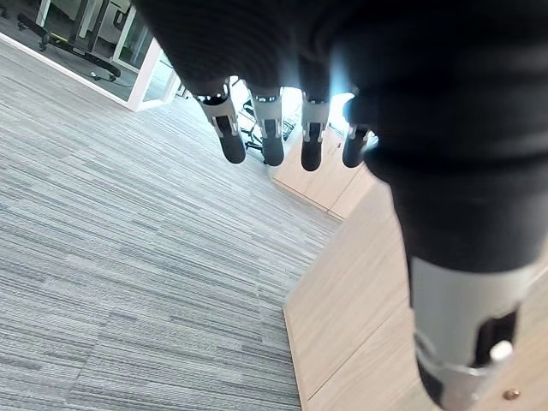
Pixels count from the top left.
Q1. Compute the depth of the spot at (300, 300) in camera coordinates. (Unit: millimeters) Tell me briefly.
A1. Roughly 968 mm from the viewpoint.

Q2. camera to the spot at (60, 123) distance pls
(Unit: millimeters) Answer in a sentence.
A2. It's roughly 1224 mm from the lens.

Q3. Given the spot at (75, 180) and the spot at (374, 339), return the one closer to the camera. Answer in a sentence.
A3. The spot at (374, 339) is the nearer one.

